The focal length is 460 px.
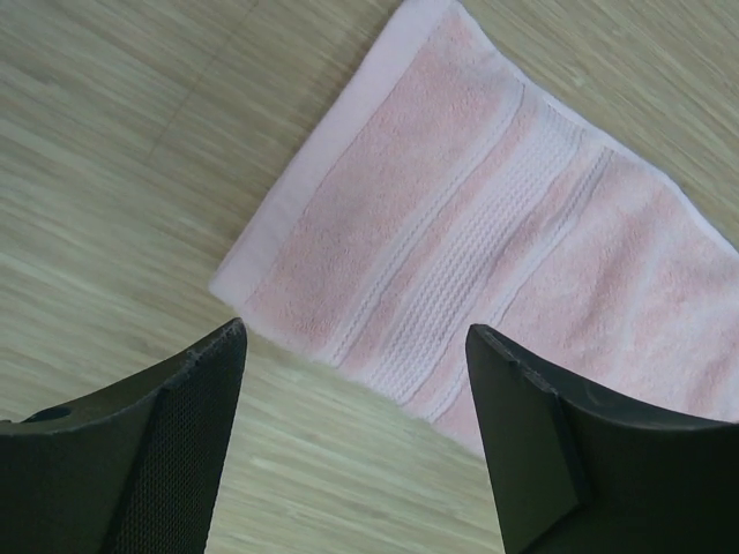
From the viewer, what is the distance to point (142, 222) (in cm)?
20.7

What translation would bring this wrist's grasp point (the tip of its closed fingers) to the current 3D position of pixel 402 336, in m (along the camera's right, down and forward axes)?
(0.020, 0.012, 0.094)

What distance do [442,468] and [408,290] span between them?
0.358 feet

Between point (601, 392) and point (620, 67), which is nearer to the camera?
point (601, 392)

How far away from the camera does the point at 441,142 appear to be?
0.23 m

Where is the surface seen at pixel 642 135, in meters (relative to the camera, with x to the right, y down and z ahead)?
(0.154, -0.082, 0.254)

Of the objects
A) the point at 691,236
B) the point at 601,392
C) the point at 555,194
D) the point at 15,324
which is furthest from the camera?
the point at 691,236

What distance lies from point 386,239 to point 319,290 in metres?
0.04

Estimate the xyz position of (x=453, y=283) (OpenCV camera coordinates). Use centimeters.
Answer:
(4.4, 0.2, 24.4)

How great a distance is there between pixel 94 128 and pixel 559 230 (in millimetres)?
236

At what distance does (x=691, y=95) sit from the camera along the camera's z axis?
25.6 centimetres

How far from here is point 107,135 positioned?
198 millimetres

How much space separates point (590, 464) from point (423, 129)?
0.19 meters

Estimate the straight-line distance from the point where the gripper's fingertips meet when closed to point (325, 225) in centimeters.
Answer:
9.0

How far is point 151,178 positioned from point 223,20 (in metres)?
0.08

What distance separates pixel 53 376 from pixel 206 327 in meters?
0.07

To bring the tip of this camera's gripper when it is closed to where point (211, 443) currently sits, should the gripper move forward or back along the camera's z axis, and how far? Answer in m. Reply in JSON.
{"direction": "back", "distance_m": 0.035}

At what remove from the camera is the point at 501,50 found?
22.9 cm

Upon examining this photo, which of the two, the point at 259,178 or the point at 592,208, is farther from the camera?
the point at 592,208

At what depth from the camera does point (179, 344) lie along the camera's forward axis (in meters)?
0.22

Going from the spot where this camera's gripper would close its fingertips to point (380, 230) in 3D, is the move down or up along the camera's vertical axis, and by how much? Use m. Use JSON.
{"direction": "up", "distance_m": 0.043}

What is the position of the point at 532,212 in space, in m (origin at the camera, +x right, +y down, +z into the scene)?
(0.089, -0.036, 0.247)

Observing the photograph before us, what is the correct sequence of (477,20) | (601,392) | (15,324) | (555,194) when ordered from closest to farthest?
(601,392) → (15,324) → (477,20) → (555,194)

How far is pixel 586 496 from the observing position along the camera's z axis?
73 mm

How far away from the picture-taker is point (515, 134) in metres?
0.24

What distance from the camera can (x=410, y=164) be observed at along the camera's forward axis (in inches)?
8.98

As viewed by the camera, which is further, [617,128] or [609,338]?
[609,338]
